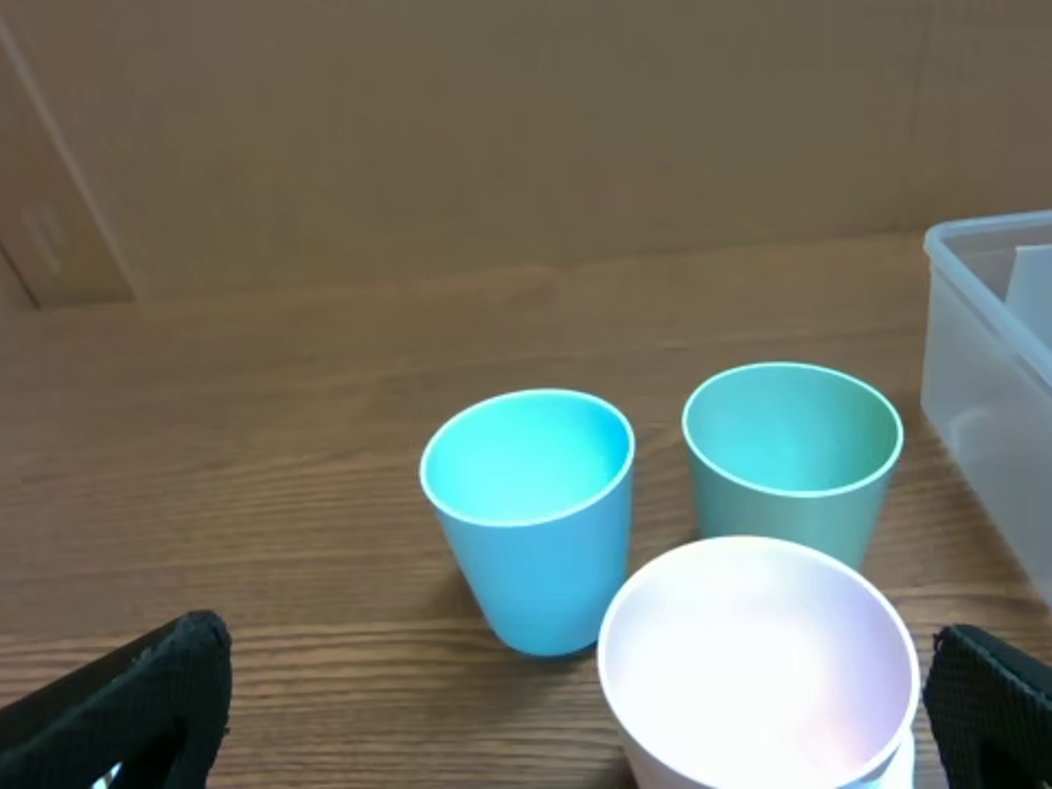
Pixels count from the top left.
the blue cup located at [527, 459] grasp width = 6.5 cm.
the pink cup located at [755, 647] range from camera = 21.9 cm.
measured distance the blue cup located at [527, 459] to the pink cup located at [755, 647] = 11.6 cm.
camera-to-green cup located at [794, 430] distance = 29.3 cm.
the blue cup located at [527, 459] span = 10.0 cm.
